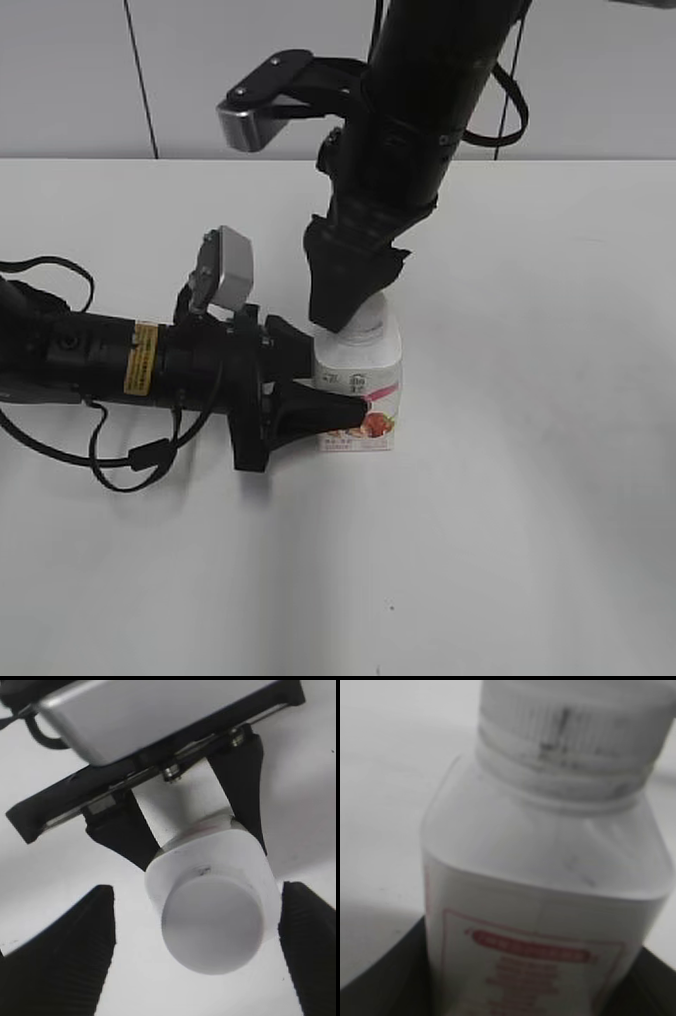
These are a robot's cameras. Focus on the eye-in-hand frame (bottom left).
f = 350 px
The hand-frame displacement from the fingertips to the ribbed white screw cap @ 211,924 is 0.5 cm right, 0.9 cm down and 0.3 cm forward.
